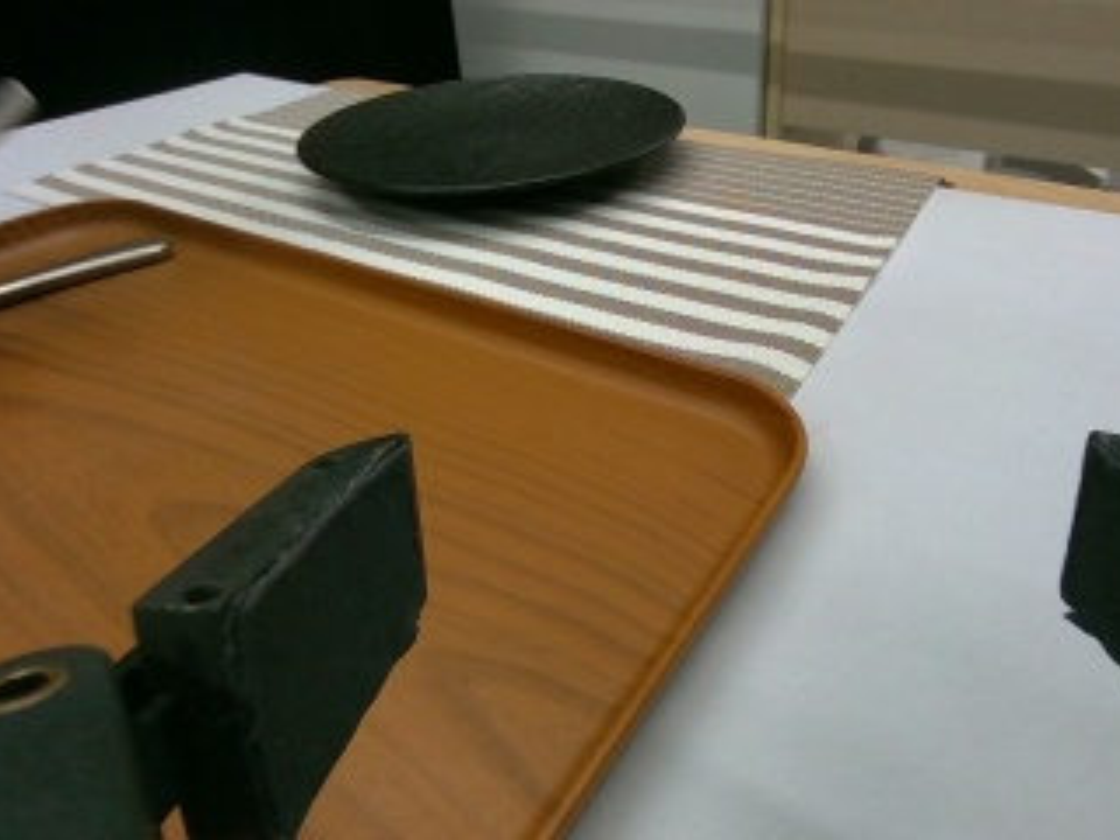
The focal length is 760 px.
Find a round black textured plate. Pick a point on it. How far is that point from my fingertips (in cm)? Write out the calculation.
Where the fingertips would meet: pixel (737, 463), depth ≈ 11.2 cm
Round black textured plate: pixel (516, 131), depth ≈ 45.2 cm
Forward = object depth - fingertip depth = 45.2 - 11.2 = 34.0 cm
Right of the fingertips ≈ -10.5 cm
Down from the fingertips ≈ -17.8 cm
Distance = sqrt(forward^2 + right^2 + down^2) = sqrt(34.0^2 + (-10.5)^2 + (-17.8)^2) = 39.8 cm
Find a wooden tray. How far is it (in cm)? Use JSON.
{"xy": [145, 393], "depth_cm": 24.9}
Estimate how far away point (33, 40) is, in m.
0.969
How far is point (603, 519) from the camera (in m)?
0.200
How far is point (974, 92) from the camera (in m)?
1.307
